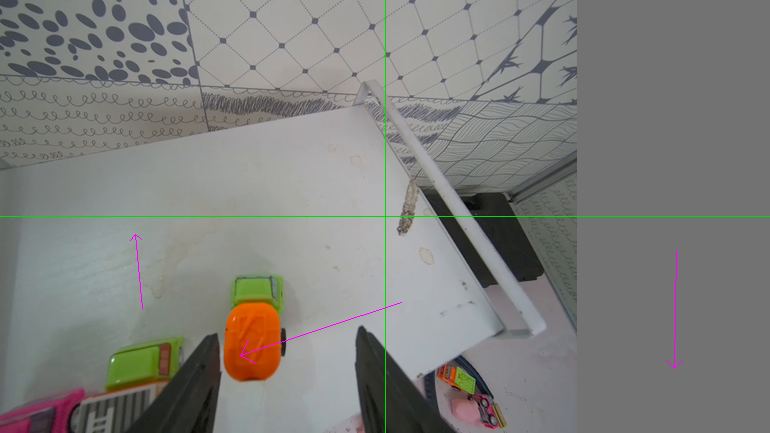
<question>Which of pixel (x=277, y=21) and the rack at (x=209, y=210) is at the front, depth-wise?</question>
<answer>rack at (x=209, y=210)</answer>
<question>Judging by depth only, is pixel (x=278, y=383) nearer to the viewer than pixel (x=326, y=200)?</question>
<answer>yes</answer>
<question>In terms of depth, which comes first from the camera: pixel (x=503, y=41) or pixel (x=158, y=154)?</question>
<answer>pixel (x=158, y=154)</answer>
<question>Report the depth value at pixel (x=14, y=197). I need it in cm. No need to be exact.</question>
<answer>15</answer>
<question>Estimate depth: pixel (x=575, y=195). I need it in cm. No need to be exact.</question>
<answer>58</answer>
